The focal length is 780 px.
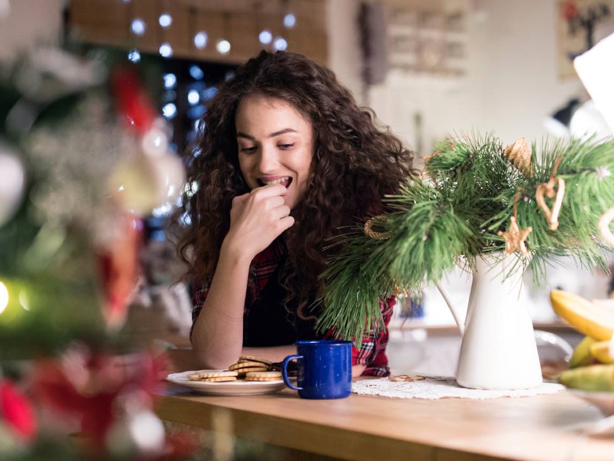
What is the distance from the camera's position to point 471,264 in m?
1.17

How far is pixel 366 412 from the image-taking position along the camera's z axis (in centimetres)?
102

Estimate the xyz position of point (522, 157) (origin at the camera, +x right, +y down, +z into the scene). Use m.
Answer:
(0.31, -0.11, 1.13)

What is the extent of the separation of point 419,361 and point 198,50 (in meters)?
1.82

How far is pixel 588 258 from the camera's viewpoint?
3.79 ft

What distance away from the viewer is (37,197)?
429mm

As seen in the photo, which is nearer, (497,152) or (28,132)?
(28,132)

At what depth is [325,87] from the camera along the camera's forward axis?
1.76 meters

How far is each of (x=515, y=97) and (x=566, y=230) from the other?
13.0 ft

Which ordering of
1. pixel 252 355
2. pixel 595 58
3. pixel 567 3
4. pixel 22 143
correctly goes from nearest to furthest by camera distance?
pixel 22 143, pixel 595 58, pixel 252 355, pixel 567 3

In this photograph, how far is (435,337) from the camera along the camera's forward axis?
355cm

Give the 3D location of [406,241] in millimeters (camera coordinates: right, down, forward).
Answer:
(134, 15, 1057)

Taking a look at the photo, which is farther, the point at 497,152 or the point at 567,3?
the point at 567,3

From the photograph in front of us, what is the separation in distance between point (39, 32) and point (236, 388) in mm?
821

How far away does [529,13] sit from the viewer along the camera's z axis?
4.77 meters

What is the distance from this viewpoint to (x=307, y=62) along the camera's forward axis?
1798 millimetres

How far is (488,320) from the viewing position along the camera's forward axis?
3.83 feet

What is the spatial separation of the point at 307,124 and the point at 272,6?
8.30 ft

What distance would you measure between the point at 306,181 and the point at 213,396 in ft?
2.16

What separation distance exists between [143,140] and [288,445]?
614 mm

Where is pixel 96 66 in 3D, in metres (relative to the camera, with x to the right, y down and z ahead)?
(-0.12, -0.09, 0.43)

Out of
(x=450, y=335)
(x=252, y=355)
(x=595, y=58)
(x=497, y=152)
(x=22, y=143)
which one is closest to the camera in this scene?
(x=22, y=143)

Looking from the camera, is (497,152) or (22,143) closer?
(22,143)
